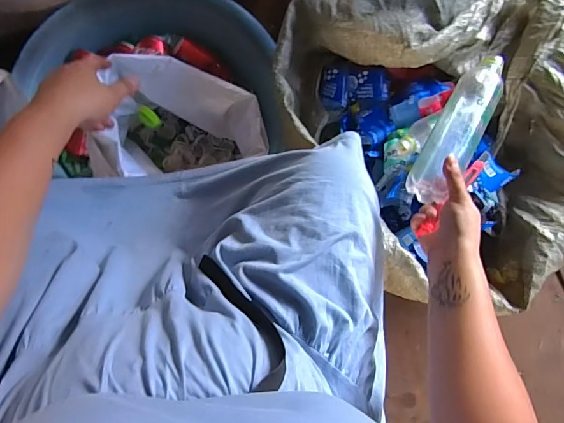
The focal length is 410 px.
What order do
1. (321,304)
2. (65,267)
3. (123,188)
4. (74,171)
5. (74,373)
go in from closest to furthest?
(74,373) → (321,304) → (65,267) → (123,188) → (74,171)

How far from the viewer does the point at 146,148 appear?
83.5cm

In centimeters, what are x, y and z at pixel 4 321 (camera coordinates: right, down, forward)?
(-27.9, 11.0, 40.8)

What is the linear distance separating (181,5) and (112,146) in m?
0.37

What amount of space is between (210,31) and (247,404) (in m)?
0.79

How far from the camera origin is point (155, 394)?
0.32 m

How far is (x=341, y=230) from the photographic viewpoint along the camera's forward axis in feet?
1.46

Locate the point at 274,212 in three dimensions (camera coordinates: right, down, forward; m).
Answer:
(-0.008, 0.001, 0.476)

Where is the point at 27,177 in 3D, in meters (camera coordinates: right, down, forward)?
(-0.203, -0.027, 0.324)

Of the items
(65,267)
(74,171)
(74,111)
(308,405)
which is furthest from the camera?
(74,171)

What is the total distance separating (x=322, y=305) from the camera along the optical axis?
0.42m

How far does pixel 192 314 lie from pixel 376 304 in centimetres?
23.8

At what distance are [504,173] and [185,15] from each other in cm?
68.9

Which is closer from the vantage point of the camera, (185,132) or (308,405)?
(308,405)

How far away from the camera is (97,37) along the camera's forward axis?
0.84 metres

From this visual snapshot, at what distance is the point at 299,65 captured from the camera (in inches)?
27.21

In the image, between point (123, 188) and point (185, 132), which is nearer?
point (123, 188)

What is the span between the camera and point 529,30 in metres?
0.67

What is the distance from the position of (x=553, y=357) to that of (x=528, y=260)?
21.59 inches

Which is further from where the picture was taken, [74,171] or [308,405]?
[74,171]

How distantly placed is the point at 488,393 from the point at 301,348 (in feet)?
0.57

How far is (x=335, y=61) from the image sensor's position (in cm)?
70.6

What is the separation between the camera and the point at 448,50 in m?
0.66
